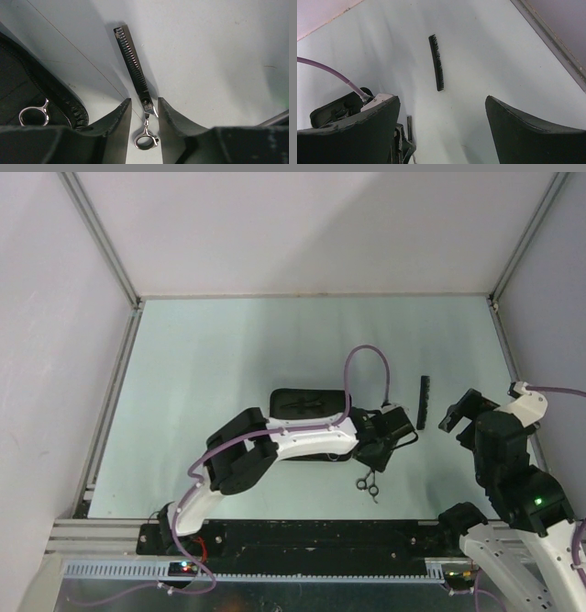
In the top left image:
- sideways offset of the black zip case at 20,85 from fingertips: 0.11 m left.
